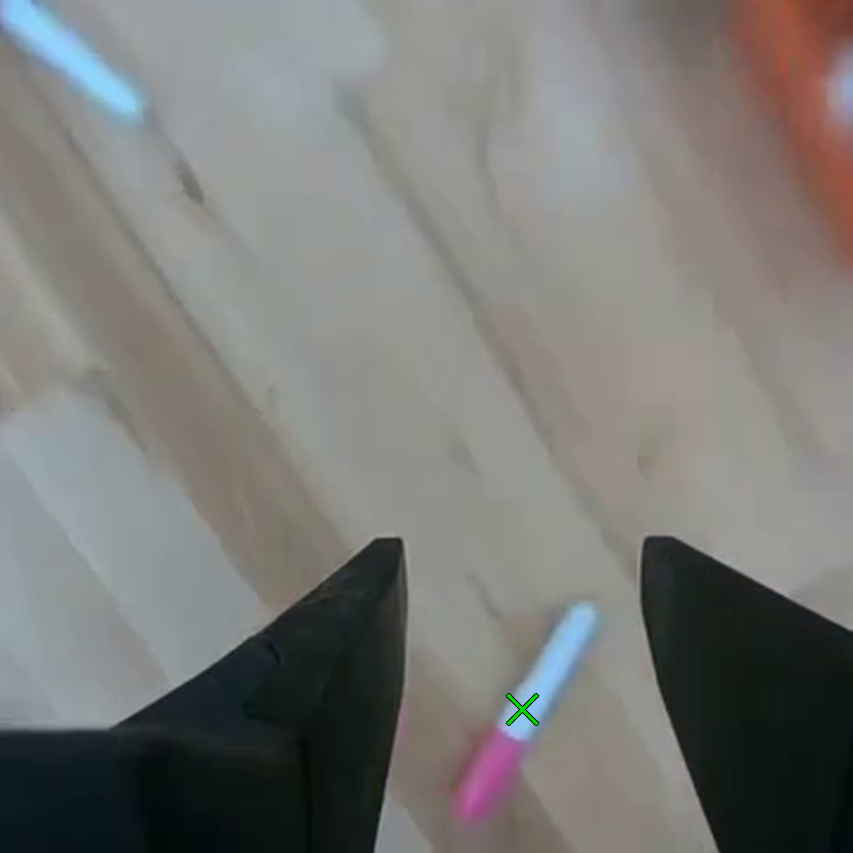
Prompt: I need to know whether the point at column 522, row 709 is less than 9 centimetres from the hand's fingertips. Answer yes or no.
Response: No

